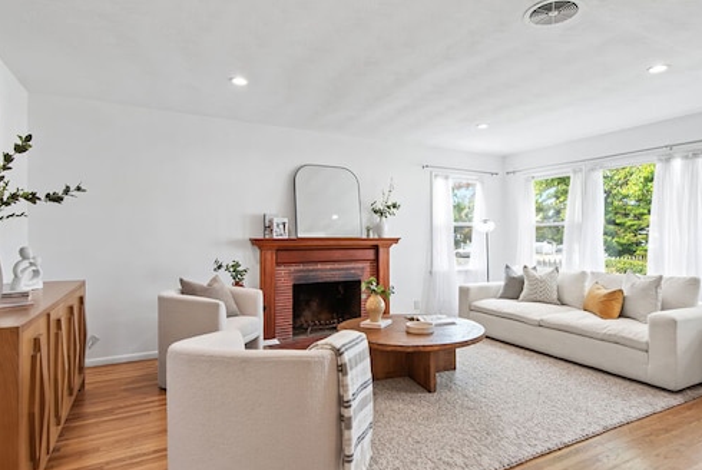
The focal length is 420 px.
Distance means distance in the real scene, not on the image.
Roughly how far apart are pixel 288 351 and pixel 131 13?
6.86 feet

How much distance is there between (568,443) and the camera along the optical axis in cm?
229

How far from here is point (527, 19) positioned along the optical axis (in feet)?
7.50

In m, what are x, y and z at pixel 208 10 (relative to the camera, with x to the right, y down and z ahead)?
(-0.77, -1.22, 2.36)

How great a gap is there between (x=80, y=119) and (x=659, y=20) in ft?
14.8

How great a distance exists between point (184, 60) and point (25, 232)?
2.10 meters

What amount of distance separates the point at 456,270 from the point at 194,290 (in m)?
3.63

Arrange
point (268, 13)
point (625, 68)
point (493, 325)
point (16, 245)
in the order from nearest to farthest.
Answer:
point (268, 13) → point (625, 68) → point (16, 245) → point (493, 325)

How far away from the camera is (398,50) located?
2754 millimetres

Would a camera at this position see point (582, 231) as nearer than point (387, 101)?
No

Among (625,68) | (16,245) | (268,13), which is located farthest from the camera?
(16,245)

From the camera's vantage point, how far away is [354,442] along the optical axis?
1.61 meters

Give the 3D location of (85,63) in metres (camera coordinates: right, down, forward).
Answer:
(-1.88, -1.22, 3.16)

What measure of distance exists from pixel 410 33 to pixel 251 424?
225 centimetres

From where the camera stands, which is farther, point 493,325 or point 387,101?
point 493,325

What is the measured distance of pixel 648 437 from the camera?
91.5 inches

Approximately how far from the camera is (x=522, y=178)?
5955 millimetres

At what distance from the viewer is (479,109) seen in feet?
13.1

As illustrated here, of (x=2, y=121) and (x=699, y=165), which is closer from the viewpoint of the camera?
(x=2, y=121)

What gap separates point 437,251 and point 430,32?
3555mm

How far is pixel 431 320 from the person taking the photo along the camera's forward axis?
11.8 feet

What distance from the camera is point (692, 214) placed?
3.88 m

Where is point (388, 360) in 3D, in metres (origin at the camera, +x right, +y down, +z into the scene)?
(0.33, 1.04, 3.43)
